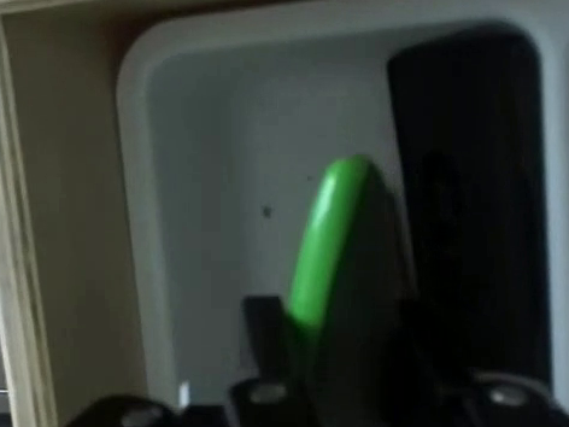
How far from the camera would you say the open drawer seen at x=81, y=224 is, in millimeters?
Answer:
About 198 mm from the camera.
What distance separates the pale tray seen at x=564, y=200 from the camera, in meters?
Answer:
I'd estimate 0.19 m.
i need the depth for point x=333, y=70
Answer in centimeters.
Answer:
Depth: 23 cm.
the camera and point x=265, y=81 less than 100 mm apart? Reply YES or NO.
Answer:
NO.
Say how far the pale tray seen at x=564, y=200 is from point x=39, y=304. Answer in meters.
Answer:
My estimate is 0.11 m.
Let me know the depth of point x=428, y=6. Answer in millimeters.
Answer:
186 mm or so.
